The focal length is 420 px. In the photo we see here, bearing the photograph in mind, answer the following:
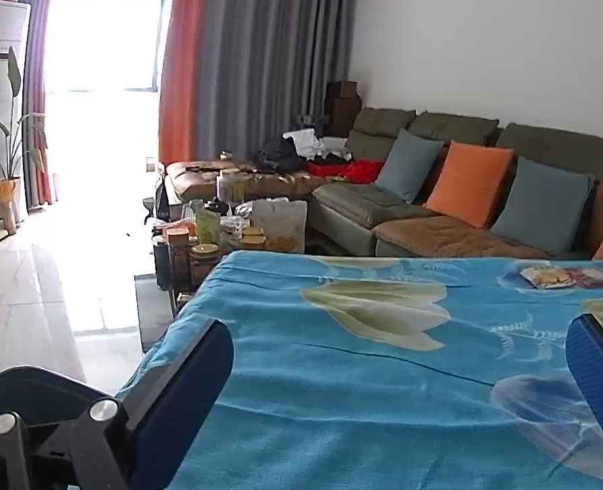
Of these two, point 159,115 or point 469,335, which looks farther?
point 159,115

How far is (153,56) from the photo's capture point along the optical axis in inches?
138.45

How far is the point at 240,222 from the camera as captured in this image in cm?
137.3

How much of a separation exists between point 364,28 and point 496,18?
175.0 cm

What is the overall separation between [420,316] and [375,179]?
2393 millimetres

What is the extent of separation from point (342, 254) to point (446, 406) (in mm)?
2022

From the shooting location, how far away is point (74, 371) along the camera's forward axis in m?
1.393

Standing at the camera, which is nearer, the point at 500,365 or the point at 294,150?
the point at 500,365

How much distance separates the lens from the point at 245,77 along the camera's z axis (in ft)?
12.071

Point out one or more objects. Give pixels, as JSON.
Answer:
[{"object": "dark teal bin", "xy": [34, 393]}, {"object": "cluttered low table", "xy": [233, 234]}]

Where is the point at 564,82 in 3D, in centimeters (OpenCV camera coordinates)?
(139.9, -88.5, 179.2)

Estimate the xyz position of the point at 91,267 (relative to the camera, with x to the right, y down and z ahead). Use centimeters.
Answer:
(-131.0, 16.3, 232.8)

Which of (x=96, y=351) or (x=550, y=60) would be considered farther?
(x=550, y=60)

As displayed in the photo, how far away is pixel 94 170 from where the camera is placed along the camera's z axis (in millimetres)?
3653

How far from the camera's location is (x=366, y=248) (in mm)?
2024

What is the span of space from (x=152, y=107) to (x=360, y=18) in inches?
87.99

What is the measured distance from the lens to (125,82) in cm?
349.8

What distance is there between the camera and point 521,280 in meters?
0.470
